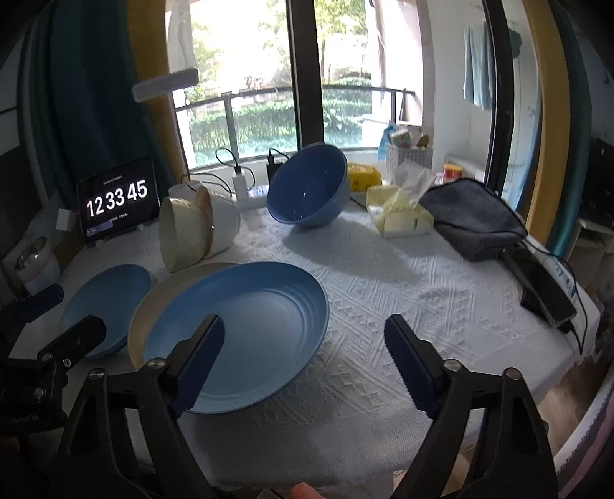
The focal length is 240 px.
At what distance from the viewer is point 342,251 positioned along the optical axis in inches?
14.32

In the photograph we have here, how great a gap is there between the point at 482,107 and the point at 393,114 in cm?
100.2

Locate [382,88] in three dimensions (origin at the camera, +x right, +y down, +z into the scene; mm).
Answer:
(751, -1545, 1769)

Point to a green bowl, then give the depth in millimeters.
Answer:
[180,234], 296 millimeters

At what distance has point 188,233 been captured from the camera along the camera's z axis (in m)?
0.307

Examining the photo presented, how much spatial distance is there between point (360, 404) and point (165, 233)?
397mm

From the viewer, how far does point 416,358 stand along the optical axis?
76mm

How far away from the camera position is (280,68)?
1523 millimetres

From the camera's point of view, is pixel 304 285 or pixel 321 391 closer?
pixel 321 391

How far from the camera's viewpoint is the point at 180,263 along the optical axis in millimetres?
317

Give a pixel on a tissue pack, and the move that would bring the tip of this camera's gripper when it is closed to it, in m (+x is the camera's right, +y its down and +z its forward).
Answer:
[403, 218], offset (0.160, -0.088, 0.228)

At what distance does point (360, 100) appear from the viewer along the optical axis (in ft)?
6.015

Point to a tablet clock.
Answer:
(116, 199)

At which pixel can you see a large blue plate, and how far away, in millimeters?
[245,330], 229 millimeters

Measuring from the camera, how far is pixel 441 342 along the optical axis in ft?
0.684

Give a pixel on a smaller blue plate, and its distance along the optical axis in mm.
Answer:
(104, 303), 278 mm

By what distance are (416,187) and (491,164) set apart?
77.1 cm

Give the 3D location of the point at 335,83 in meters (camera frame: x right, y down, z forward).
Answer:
(0.285, -1.501, 1.720)

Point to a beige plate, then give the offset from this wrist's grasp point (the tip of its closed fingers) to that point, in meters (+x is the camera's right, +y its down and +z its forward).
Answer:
[153, 303], offset (-0.193, 0.030, 0.124)

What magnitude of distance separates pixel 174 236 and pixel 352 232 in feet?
1.050

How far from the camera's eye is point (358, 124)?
197.2 centimetres

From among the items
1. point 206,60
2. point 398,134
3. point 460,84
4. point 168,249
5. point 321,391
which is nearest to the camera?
point 321,391
